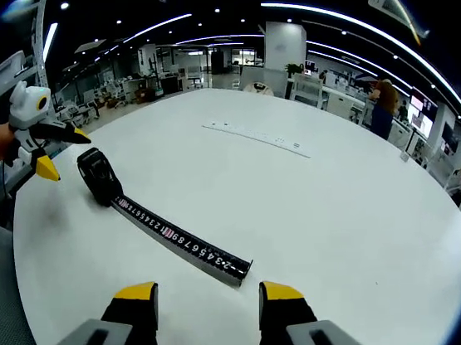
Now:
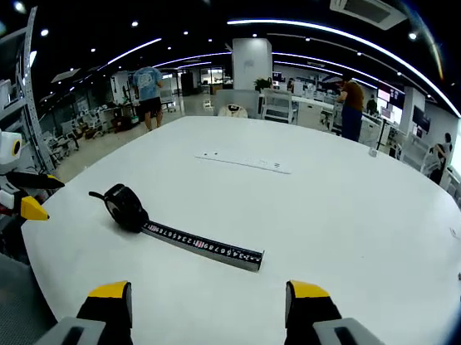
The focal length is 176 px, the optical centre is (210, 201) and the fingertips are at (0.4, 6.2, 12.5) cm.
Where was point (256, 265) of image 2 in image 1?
[236, 278]
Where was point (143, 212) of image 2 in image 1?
[115, 183]
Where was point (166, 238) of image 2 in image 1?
[133, 218]
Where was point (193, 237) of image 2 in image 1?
[163, 222]
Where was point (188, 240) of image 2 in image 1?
[156, 224]
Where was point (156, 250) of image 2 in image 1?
[122, 229]
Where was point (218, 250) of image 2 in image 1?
[189, 246]
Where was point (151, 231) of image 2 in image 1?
[120, 207]
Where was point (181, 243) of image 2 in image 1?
[147, 227]
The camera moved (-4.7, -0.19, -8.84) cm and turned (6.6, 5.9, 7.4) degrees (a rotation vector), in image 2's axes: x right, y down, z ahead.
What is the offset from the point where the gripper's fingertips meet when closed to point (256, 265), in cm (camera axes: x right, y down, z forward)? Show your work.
Same point in image 1: (236, 278)
Lens distortion: small
Corrected for the turn = (236, 278) rotated by (-6.6, -5.9, -7.4) degrees = (230, 299)
Disparity in y = 299 - 265 = 34 px
Pixels from centre = 299 - 201 = 98 px
Depth = (focal length * move down - pixels from centre * move ahead) / disparity = (176 * (-0.19) - 98 * (-8.84)) / 34 = (-33.44 - (-866.32)) / 34 = 832.88 / 34 = 24.5 cm
Right of the camera ≈ 6.9 cm
Down from the camera ≈ 9.6 cm
From the fingertips = (right, down, depth) - fingertips = (6.9, 9.6, 24.5) - (0.4, 6.2, 12.5) = (6.5, 3.4, 12.0) cm
Would closing now pinch that exact spot? no
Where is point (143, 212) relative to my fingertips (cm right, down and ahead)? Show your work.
Same point in image 1: (115, 183)
Lens distortion: too large to triangulate
Estimated depth ≈ 31.8 cm
Right of the camera ≈ -12.9 cm
Down from the camera ≈ 2.2 cm
From the fingertips = (right, down, depth) - fingertips = (-12.9, 2.2, 31.8) - (0.4, 6.2, 12.5) = (-13.3, -4.0, 19.3) cm
Would closing now pinch that exact spot? no
